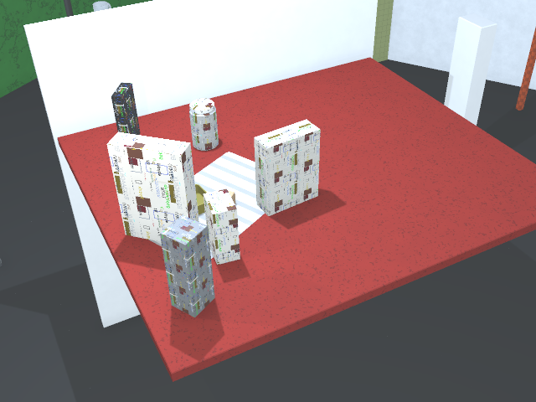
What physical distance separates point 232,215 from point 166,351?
34.9 centimetres

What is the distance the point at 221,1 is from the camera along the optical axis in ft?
6.883

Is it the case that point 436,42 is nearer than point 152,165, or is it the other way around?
point 152,165

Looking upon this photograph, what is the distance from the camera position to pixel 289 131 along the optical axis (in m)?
1.663

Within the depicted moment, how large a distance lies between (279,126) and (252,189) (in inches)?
14.39

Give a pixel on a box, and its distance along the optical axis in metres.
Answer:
(222, 226), 1.519 metres

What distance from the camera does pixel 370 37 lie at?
2473 millimetres

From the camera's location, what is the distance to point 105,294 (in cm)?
255.3

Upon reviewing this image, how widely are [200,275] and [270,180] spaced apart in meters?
0.374

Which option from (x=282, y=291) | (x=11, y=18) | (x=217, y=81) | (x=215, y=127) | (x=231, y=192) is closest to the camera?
(x=282, y=291)

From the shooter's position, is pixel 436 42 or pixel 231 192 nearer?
pixel 231 192

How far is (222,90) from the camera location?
2.289 m

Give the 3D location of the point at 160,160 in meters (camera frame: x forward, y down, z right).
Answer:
(1.493, -0.096, -0.254)

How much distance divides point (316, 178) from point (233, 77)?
693 millimetres

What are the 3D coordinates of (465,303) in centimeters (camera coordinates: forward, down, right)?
(271.6, 43.9, 84.5)

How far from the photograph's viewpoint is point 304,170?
5.640ft

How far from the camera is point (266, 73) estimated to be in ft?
7.668

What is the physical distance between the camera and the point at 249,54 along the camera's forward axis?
2261mm
